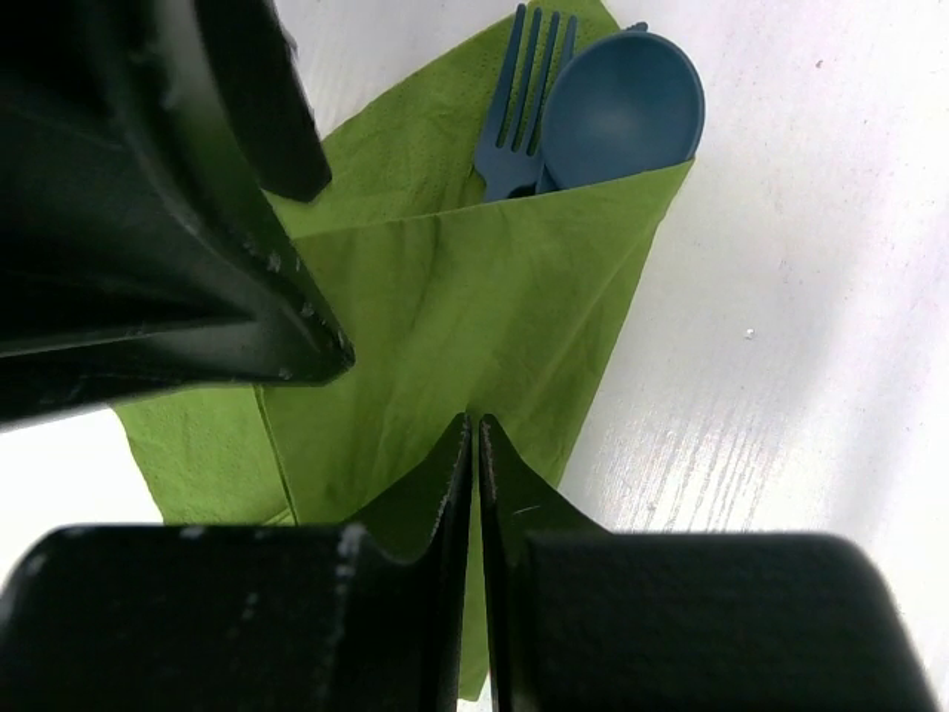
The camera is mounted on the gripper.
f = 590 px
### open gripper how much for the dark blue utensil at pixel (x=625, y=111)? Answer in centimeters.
Close to 4.0 cm.

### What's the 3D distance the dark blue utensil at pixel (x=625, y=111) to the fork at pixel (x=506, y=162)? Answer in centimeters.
~3.4 cm

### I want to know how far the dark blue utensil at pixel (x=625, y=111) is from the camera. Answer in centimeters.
It's 15.5 cm away.

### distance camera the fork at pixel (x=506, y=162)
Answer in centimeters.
It's about 16.4 cm away.

